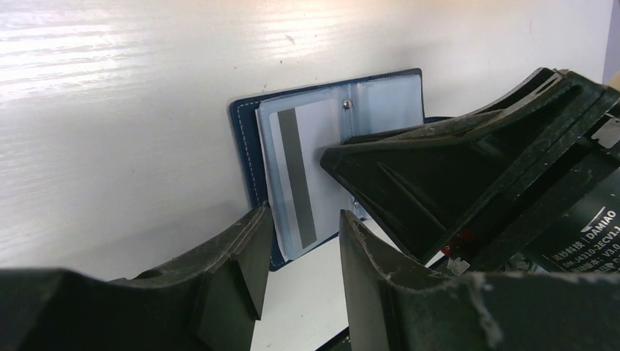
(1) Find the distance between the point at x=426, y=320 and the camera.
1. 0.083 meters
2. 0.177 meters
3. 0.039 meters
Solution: 3. 0.039 meters
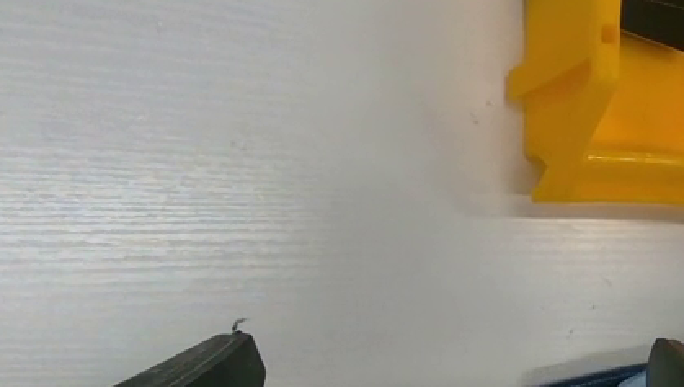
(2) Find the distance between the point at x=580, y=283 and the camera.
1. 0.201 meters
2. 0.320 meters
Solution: 2. 0.320 meters
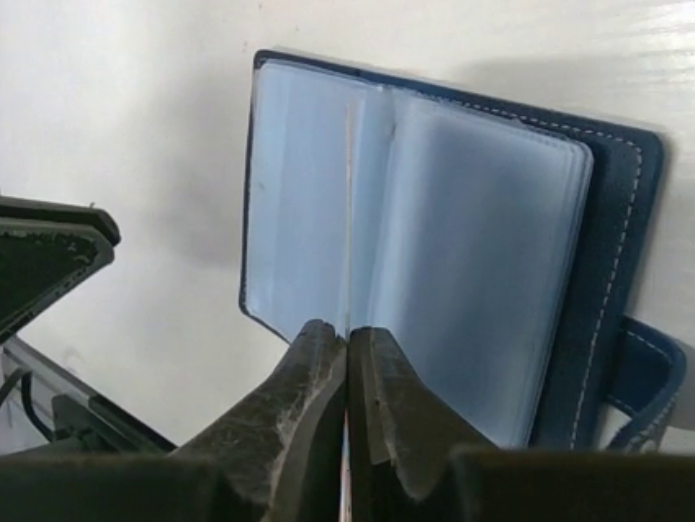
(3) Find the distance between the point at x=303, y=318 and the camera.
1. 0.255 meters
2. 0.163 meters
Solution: 1. 0.255 meters
